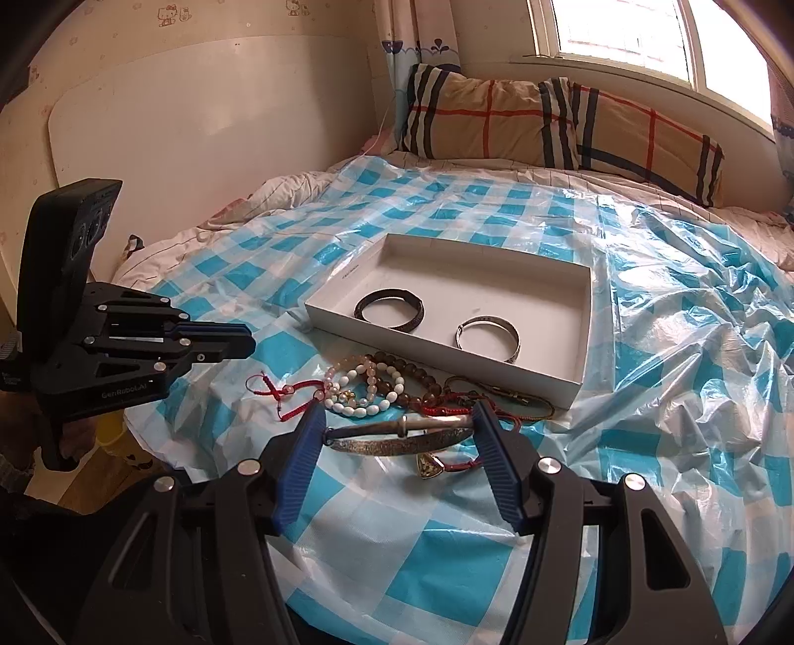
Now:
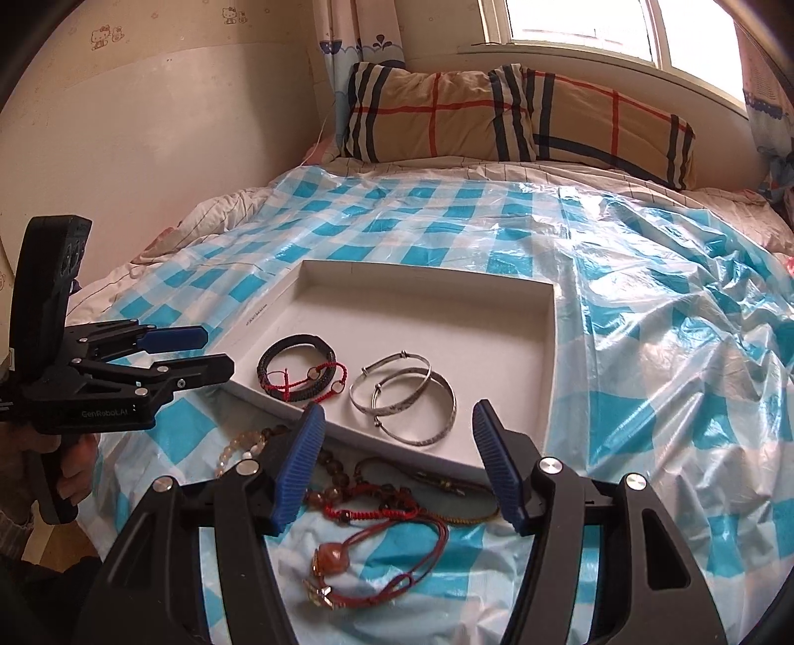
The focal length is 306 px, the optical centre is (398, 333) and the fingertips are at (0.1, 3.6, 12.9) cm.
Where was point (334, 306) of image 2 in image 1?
[415, 271]
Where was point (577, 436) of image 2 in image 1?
[607, 370]
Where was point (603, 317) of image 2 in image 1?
[627, 296]
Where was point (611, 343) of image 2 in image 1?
[632, 312]
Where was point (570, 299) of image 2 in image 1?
[602, 281]
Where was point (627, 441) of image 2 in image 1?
[642, 376]
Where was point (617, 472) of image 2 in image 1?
[635, 396]
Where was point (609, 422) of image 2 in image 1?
[629, 364]
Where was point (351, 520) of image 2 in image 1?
[447, 415]
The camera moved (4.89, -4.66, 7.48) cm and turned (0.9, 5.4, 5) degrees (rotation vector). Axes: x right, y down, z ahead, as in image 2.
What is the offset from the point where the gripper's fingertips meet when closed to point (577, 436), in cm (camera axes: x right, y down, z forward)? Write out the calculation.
Same point in image 1: (607, 370)
Lens distortion: too large to triangulate
Depth by eye ≈ 16.9 cm
Right of the camera ≈ 11.9 cm
Down from the camera ≈ 6.9 cm
From the fingertips = (right, down, depth) - fingertips = (11.9, 6.9, 16.9) - (0.1, 3.6, 12.9) = (11.8, 3.3, 4.0) cm
If I closed now, would that point be between the fingertips? no
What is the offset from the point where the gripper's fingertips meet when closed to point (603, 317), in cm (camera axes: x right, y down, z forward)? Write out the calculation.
Same point in image 1: (627, 296)
Lens distortion: too large to triangulate
Depth by eye ≈ 22.8 cm
Right of the camera ≈ 18.2 cm
Down from the camera ≈ -1.4 cm
From the fingertips = (right, down, depth) - fingertips = (18.2, -1.4, 22.8) - (0.1, 3.6, 12.9) = (18.1, -5.0, 9.9) cm
If I closed now, would that point be between the fingertips? no
